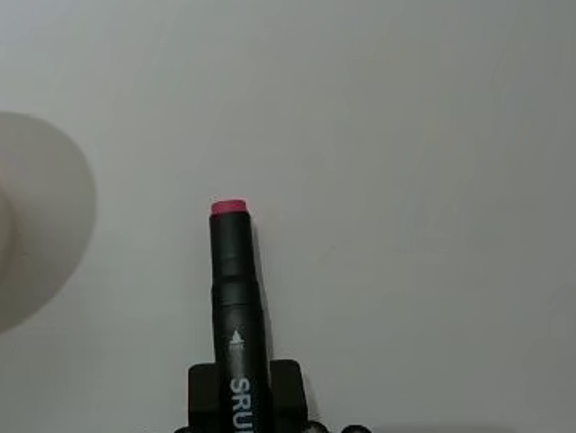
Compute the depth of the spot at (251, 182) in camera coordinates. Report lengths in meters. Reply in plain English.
Along the camera's viewing axis, the spot at (251, 182) is 0.227 m out.
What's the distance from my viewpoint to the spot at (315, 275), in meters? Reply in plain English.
From the viewpoint of this photo, the spot at (315, 275) is 0.213 m away.
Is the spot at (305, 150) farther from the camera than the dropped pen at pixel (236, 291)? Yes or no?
Yes
